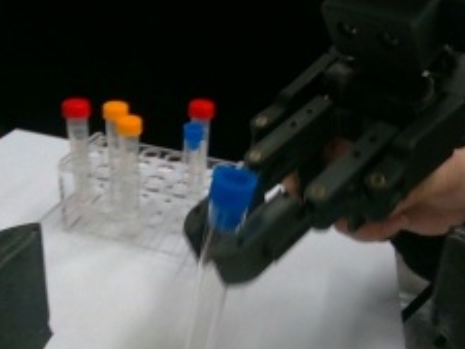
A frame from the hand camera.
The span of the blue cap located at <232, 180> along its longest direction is 2.3 centimeters.
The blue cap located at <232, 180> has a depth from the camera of 16.6 centimeters.
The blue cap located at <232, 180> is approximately 1.5 centimeters in width.
